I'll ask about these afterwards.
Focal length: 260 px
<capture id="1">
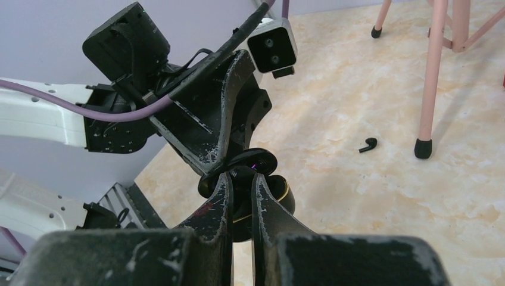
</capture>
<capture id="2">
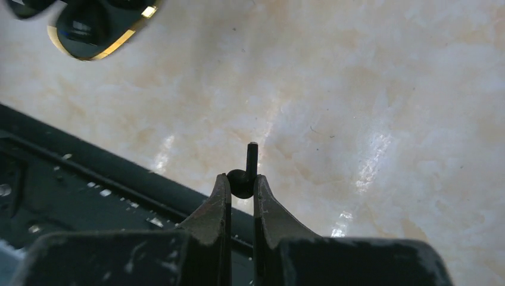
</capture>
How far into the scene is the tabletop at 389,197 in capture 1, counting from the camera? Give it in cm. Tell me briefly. Depth: 33.8 cm.
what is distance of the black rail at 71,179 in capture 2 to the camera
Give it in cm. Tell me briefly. Roughly 27.1 cm from the viewpoint.
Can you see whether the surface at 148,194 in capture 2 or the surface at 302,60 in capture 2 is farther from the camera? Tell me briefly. The farther one is the surface at 148,194 in capture 2.
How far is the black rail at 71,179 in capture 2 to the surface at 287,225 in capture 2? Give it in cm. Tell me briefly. Roughly 27.9 cm.
